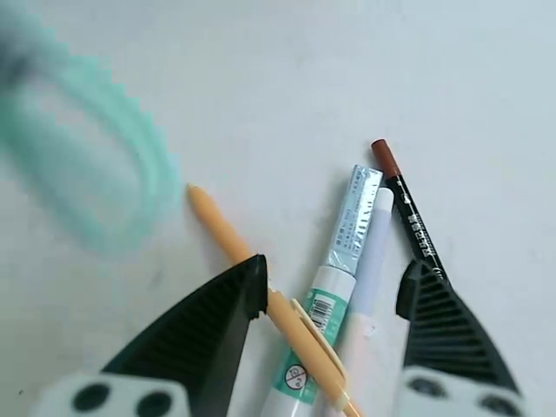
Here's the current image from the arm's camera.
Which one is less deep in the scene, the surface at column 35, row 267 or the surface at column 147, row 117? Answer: The surface at column 35, row 267.
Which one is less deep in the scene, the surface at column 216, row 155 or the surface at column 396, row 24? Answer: The surface at column 216, row 155.
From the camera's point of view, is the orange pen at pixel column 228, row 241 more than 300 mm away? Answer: No.
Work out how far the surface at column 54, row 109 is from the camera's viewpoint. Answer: 224 mm.
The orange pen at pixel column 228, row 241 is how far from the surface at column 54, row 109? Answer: 128 mm.
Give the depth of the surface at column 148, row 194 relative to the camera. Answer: 213 mm.
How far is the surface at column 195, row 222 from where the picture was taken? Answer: 210 mm.
